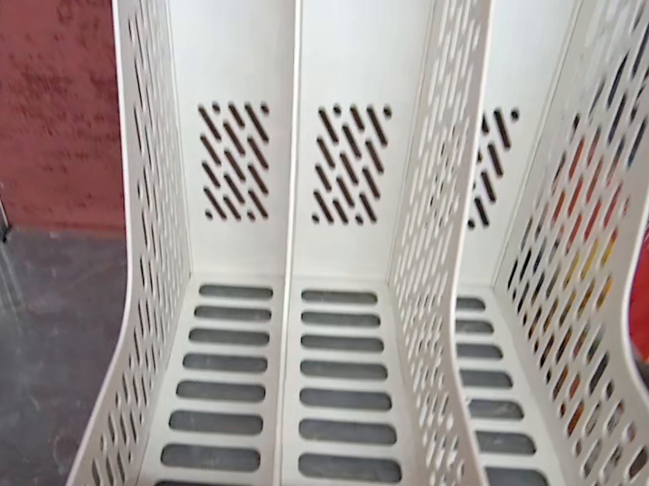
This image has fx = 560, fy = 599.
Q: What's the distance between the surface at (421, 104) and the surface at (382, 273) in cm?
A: Approximately 12.8cm.
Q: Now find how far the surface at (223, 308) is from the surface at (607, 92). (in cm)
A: Approximately 26.5cm.
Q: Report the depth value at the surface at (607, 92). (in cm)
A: Approximately 31.9cm.
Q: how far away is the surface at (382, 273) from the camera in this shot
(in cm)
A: Approximately 43.9cm.
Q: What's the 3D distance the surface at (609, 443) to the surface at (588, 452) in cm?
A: Approximately 2.1cm.
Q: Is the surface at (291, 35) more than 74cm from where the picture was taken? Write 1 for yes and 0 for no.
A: 0
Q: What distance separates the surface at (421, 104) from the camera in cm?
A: Approximately 36.4cm.
